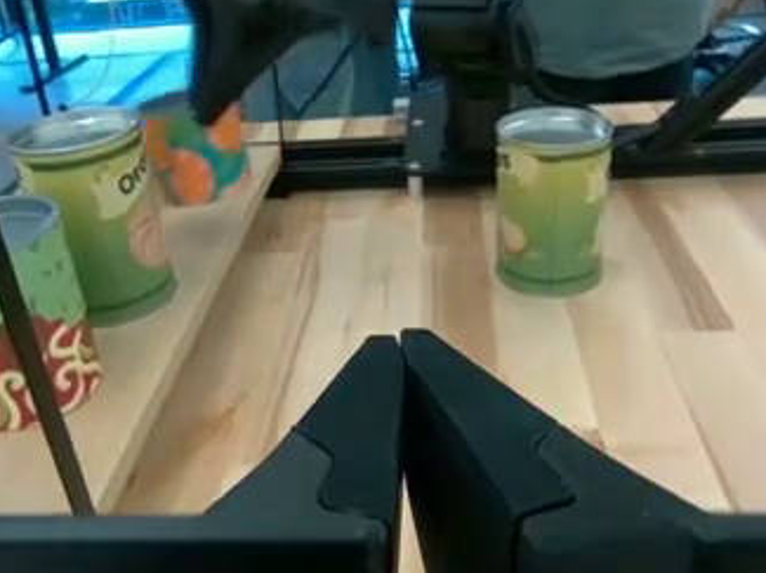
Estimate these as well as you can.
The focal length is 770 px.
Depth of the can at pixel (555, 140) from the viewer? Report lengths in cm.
Depth: 44.6 cm.

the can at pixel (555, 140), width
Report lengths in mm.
61 mm, roughly.

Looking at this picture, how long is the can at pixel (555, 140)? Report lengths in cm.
That's around 11.4 cm.

